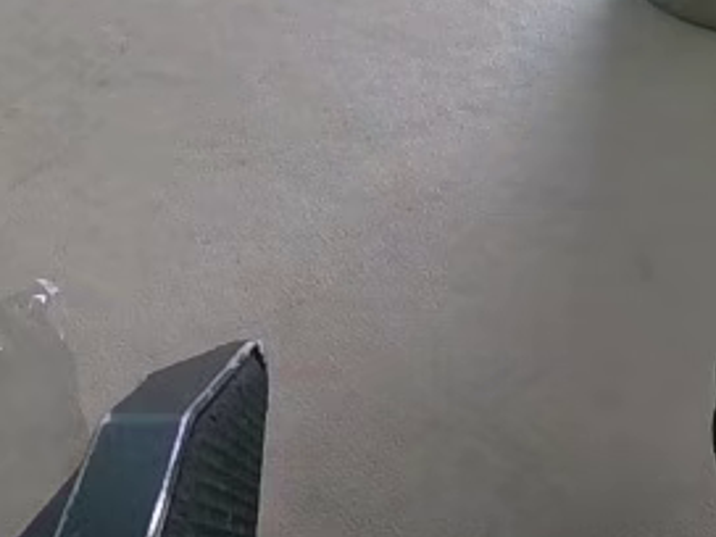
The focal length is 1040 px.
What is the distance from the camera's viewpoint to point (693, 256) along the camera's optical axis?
14.9 cm

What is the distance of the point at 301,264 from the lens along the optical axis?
15.7cm

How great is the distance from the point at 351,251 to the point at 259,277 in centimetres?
1.4

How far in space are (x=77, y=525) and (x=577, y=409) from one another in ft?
0.26

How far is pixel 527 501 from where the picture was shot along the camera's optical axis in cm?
12.4

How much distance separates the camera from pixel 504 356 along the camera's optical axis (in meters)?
0.14

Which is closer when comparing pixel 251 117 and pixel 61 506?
pixel 61 506

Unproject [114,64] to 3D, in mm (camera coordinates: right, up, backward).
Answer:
(-45, 38, -196)

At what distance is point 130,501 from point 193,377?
2.2cm

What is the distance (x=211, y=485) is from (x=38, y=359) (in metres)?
0.08

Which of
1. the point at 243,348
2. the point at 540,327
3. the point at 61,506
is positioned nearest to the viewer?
the point at 61,506

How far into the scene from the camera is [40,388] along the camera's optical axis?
0.475ft

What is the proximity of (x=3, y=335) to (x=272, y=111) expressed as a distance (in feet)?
0.20

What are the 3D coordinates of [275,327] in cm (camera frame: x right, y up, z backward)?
(-1.2, -0.9, -14.9)

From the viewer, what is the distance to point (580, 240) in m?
0.15

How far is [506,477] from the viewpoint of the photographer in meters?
0.13

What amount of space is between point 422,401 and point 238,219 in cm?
4.7

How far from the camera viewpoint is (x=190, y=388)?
87mm

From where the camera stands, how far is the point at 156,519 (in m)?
0.07

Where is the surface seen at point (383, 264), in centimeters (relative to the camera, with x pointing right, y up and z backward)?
(0.4, 0.0, -15.5)

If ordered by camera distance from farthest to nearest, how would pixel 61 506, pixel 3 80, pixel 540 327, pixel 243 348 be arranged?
1. pixel 3 80
2. pixel 540 327
3. pixel 243 348
4. pixel 61 506

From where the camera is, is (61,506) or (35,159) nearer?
(61,506)

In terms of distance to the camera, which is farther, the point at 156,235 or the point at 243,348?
the point at 156,235
